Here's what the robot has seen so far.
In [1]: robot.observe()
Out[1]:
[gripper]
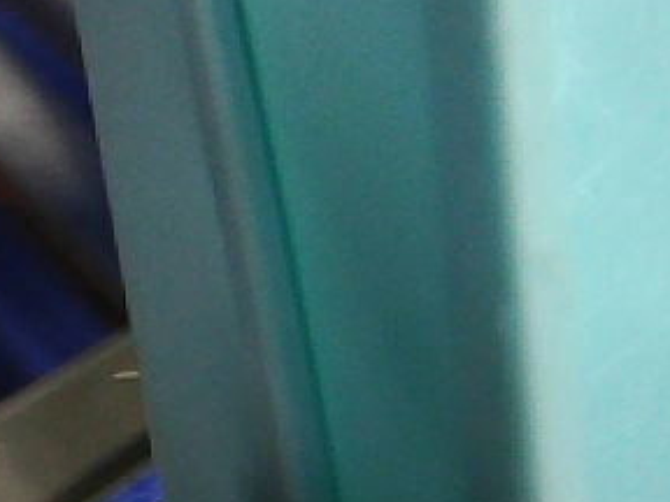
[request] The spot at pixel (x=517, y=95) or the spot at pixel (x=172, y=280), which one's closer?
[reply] The spot at pixel (x=517, y=95).
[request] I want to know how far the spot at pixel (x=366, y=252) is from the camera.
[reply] About 7.8 centimeters.
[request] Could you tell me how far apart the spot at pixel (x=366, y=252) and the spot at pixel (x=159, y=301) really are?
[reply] About 7.6 centimeters.
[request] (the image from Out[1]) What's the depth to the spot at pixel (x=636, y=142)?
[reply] About 16.0 centimeters.
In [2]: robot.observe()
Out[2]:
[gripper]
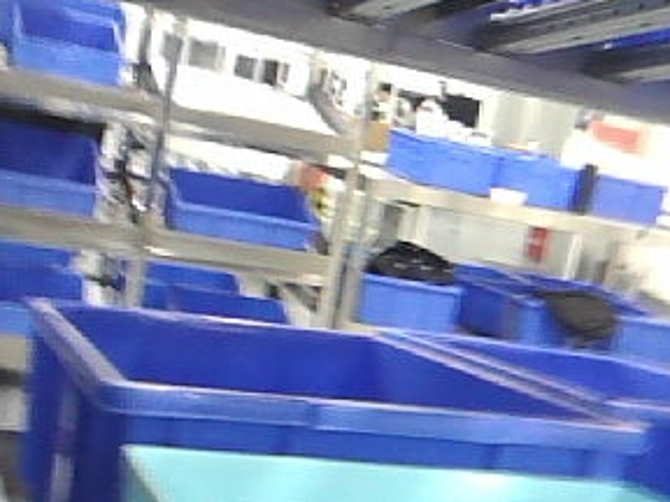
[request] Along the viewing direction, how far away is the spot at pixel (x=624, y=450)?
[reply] About 73.8 centimeters.
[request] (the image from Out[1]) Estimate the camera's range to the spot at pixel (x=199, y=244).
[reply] About 11.3 centimeters.
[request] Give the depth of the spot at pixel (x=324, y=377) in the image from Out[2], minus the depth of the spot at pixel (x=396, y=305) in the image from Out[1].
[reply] 97.7 centimeters.
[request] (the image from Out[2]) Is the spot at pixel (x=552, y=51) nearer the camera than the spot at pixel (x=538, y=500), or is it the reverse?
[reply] The spot at pixel (x=538, y=500).
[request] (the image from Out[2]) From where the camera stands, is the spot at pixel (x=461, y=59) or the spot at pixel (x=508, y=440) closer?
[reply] The spot at pixel (x=508, y=440).
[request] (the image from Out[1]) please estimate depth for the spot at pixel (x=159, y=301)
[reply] About 14.9 centimeters.
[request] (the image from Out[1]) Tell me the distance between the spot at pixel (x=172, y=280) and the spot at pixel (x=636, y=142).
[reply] About 6.9 centimeters.
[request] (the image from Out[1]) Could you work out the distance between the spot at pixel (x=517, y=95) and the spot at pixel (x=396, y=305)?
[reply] About 2.0 centimeters.
